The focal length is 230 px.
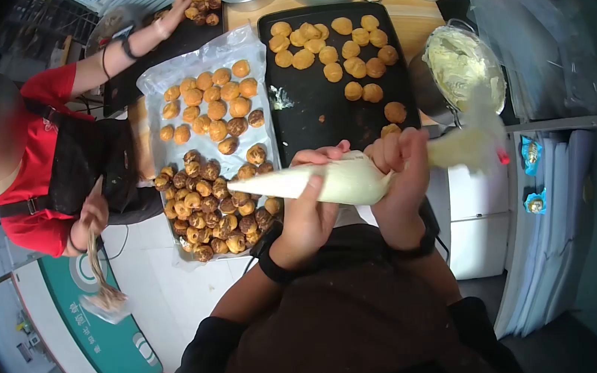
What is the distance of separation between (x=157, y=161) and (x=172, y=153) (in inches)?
2.29

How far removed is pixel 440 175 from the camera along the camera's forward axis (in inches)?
31.81

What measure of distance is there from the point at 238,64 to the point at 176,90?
22.7 centimetres

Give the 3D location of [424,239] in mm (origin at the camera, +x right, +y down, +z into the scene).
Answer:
(176, 74, 280)

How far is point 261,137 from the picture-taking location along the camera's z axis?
643mm

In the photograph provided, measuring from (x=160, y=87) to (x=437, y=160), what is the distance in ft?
2.62

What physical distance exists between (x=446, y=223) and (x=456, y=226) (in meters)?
0.07

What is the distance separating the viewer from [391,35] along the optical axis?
0.54m

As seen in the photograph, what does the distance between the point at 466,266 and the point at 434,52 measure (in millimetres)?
866

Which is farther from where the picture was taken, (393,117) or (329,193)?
(393,117)

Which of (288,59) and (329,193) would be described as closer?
(329,193)

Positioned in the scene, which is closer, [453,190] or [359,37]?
[359,37]

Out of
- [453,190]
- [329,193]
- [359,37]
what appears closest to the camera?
[329,193]

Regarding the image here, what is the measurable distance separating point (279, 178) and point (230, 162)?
446 mm

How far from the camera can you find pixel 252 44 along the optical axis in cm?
55.9

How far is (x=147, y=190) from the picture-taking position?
758 millimetres

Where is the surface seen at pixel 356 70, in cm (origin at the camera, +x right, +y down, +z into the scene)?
(15.4, -31.9, 55.7)

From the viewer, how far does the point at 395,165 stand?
24.8 cm

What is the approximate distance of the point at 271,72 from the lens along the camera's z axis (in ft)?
2.00

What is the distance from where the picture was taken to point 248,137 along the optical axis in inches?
25.35

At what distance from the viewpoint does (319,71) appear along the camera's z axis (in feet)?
1.94

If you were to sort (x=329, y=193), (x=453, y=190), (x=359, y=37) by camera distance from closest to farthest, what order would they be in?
(x=329, y=193)
(x=359, y=37)
(x=453, y=190)

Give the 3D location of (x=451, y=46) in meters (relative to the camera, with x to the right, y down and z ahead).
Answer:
(0.411, -0.390, 0.434)
